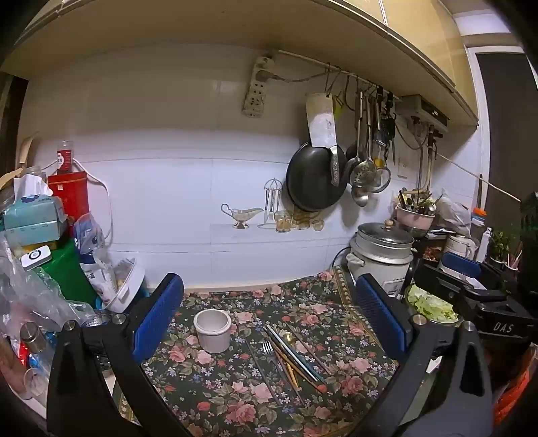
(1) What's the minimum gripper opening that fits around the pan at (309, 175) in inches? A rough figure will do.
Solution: 6 inches
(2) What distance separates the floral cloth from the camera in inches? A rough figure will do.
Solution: 13 inches
